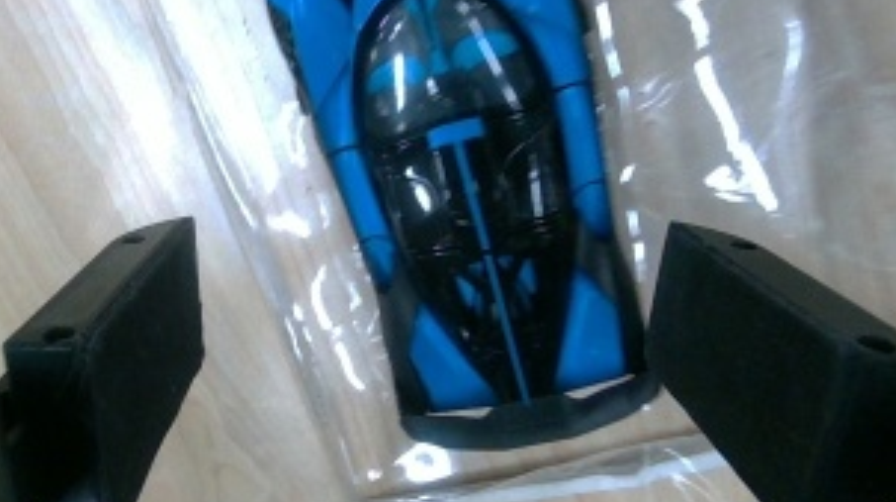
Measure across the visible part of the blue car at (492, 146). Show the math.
Real size ~ 6.0 cm
Endpoints: (337, 177), (594, 127)
Size in the image = sqrt((594 - 337)**2 + (177 - 127)**2) = 262 px
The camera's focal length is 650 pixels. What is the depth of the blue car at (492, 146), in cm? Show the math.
Depth = focal length * real size / size in the image = 650 * 6.0 / 262 = 14.9 cm
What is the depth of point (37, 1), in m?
0.168
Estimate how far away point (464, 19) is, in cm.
13.9
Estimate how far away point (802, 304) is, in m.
0.073
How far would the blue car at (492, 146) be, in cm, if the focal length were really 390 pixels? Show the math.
Depth = focal length * real size / size in the image = 390 * 6.0 / 262 = 8.9 cm
